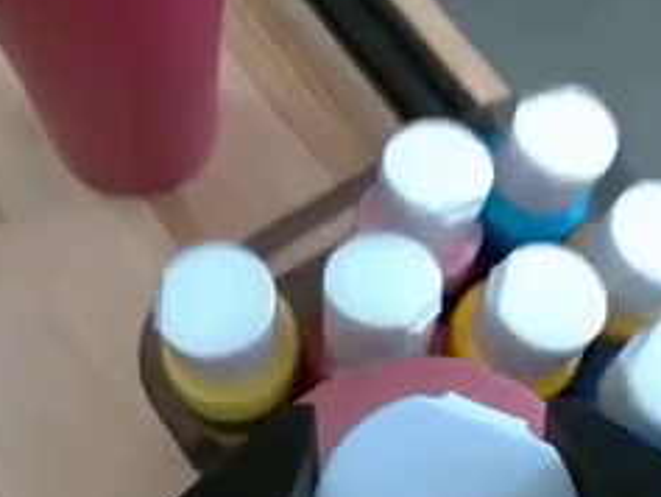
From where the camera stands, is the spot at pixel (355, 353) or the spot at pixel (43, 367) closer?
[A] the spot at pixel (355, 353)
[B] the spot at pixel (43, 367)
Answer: [A] the spot at pixel (355, 353)
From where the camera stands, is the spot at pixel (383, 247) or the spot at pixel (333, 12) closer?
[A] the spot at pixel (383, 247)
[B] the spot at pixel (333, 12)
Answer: [A] the spot at pixel (383, 247)
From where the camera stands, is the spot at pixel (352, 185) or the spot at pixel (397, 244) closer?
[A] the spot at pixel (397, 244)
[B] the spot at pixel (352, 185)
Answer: [A] the spot at pixel (397, 244)
